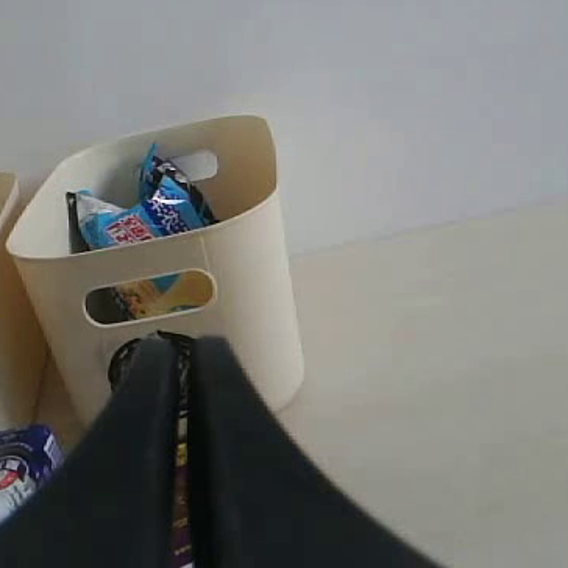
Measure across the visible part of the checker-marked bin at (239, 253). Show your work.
True size ≈ 15.8 cm
Opposite edges: (30, 293), (287, 258)
Size in the image = √((287 - 30)² + (293 - 258)²) = 259 px
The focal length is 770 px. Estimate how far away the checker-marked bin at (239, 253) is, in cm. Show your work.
Depth = focal length × true size / size in the image = 770 × 15.8 / 259 = 47.0 cm
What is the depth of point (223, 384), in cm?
9.9
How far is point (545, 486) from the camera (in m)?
0.392
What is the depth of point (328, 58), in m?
0.632
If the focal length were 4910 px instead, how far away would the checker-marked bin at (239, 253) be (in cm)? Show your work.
Depth = focal length × true size / size in the image = 4910 × 15.8 / 259 = 299.5 cm
